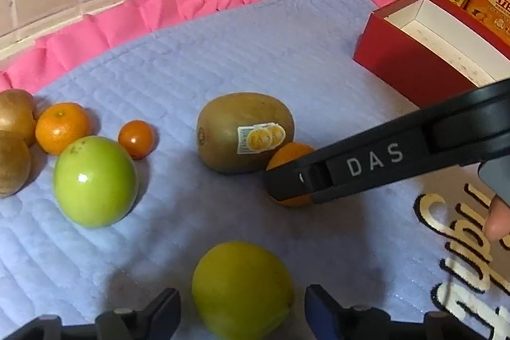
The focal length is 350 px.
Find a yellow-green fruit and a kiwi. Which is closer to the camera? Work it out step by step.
Yellow-green fruit: pixel (241, 284), depth: about 13.5 cm
Kiwi: pixel (225, 137), depth: about 20.2 cm
Compare the depths: 13.5 < 20.2
Closer: yellow-green fruit
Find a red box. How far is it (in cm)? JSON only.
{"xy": [419, 30], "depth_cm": 42.7}
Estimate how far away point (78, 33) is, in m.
0.270
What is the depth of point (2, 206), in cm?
18.0
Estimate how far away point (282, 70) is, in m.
0.313
